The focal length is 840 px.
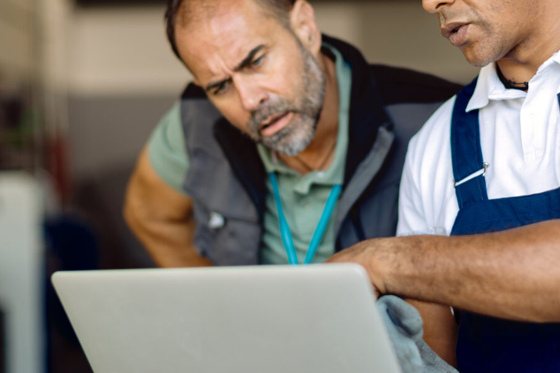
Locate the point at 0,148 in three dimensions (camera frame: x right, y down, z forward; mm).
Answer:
(-1788, -248, 5526)

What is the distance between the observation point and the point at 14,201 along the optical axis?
5.13 m

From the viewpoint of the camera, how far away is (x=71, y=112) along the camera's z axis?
8.96 meters

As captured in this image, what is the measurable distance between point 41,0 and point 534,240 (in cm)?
750

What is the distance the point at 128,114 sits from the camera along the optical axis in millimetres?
9030

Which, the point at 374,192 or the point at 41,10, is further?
the point at 41,10

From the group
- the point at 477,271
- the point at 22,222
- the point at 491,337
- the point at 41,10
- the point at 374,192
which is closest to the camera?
the point at 477,271

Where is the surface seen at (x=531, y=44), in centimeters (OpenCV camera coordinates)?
(38, -22, 126)

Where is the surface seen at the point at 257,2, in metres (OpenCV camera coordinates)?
(-0.05, -0.39, 1.76)

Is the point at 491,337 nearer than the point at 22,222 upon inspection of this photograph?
Yes

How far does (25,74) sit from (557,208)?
6.79 m

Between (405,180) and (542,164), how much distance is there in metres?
0.31

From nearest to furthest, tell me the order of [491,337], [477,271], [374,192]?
[477,271], [491,337], [374,192]

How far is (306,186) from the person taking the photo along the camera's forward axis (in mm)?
1839

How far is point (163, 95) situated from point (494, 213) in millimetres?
8084

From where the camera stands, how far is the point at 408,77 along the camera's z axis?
1.86 meters

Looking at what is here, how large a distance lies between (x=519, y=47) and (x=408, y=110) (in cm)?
54

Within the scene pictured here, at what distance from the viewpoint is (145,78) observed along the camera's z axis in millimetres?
9056

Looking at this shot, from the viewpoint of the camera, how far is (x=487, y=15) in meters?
1.22

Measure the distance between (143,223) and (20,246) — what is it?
299cm

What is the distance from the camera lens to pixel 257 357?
2.95 ft

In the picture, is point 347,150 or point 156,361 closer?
point 156,361

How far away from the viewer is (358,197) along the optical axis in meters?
1.71
